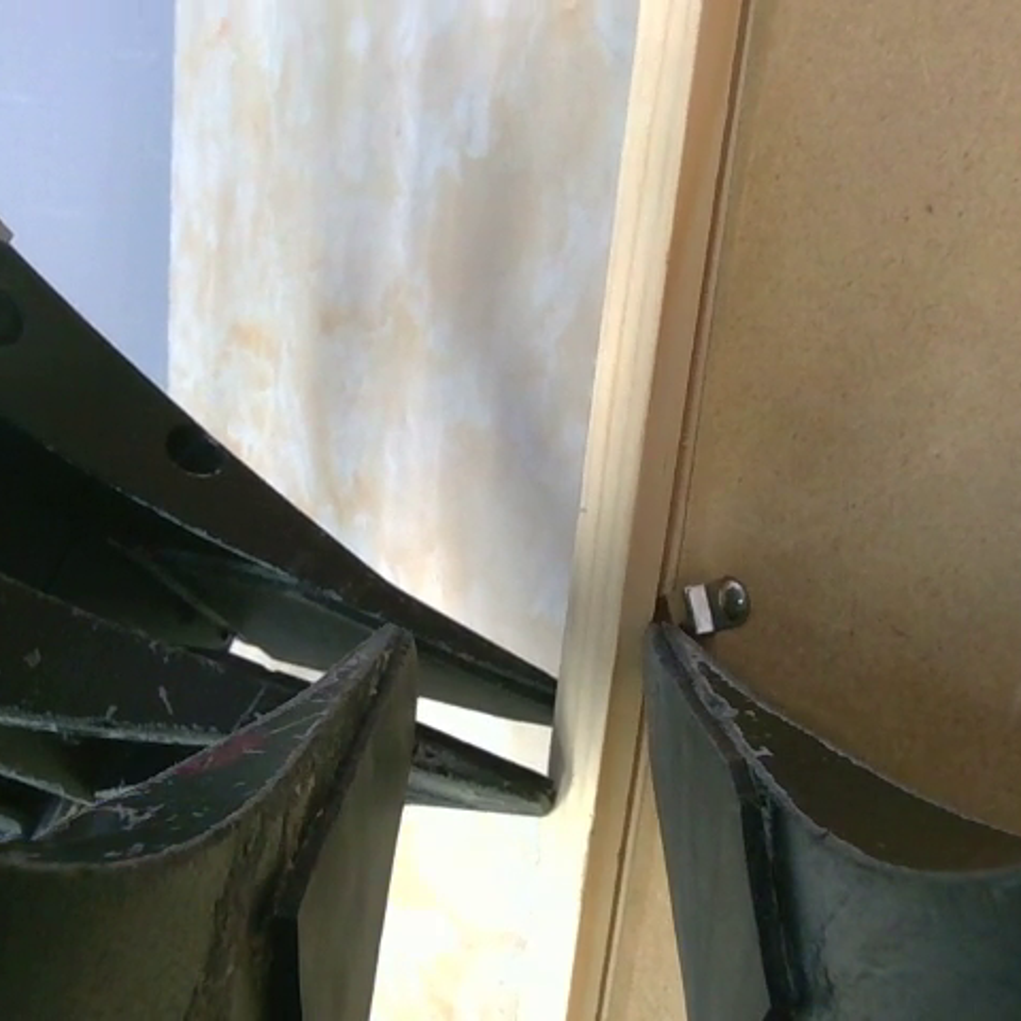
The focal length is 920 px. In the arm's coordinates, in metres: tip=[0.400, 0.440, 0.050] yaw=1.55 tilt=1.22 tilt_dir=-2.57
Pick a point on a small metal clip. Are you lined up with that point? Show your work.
Small metal clip: at (711, 607)
Where the gripper would land if it went straight down: (630, 636)
Error right in the image ≈ 0.021 m
Error up in the image ≈ 0.006 m
Image right, in the arm's axes = (cos(yaw), sin(yaw)) = (cos(1.55), sin(1.55)) = (0.021, 1.000)
Image up, in the arm's axes = (-sin(yaw), cos(yaw)) = (-1.000, 0.021)
Move = error right × image right + error up × image up = 0.021 × (0.021, 1.000) + 0.006 × (-1.000, 0.021) = (-0.006, 0.021) m
Target = tip + move = (0.400, 0.440) + (-0.006, 0.021) = (0.394, 0.461) m
Distance to move = √((-0.006)² + 0.021²) = 0.022 m
Lined up (within 0.02 m)? 0.022 ≥ 0.02, so no
